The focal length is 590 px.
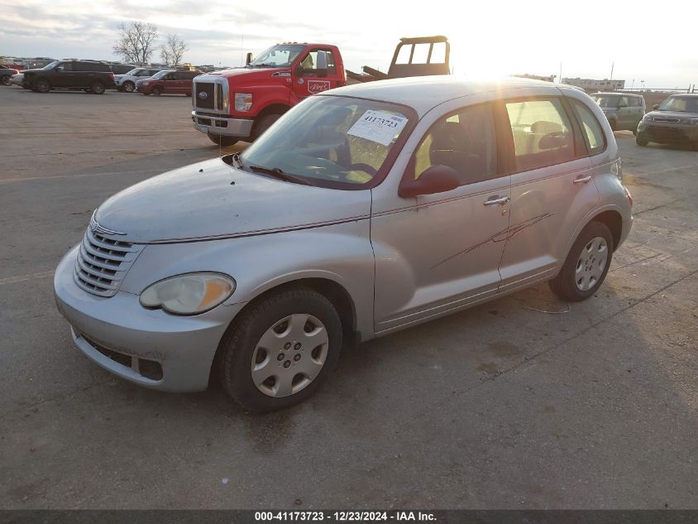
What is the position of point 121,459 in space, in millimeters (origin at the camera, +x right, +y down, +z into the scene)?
(-1052, 916, 2718)

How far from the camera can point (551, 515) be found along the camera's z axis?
2.51 meters

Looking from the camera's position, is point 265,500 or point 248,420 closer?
point 265,500

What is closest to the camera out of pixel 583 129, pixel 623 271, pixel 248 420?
pixel 248 420

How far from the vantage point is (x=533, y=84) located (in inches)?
170

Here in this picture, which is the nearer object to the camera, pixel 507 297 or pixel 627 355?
pixel 627 355

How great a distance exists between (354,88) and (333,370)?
6.74 feet

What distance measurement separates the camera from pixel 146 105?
2566cm

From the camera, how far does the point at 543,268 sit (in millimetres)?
4327

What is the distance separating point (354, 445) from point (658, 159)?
1426cm

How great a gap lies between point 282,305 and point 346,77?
477 inches

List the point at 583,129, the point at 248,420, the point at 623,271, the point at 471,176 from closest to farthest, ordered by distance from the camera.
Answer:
1. the point at 248,420
2. the point at 471,176
3. the point at 583,129
4. the point at 623,271

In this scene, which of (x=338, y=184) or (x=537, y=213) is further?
(x=537, y=213)

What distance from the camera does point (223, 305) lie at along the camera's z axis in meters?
2.75

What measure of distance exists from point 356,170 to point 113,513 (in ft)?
7.08

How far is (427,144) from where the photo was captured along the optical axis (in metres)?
3.54

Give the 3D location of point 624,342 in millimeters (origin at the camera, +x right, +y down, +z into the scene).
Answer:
(1950, 567, 4143)

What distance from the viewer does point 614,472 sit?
2784 mm

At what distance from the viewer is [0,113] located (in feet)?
59.8

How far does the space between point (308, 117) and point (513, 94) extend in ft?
4.70

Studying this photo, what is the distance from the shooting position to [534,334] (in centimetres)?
424

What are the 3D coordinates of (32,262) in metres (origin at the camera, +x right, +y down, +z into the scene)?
(-2.76, 0.01, 5.12)

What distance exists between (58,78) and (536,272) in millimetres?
31765
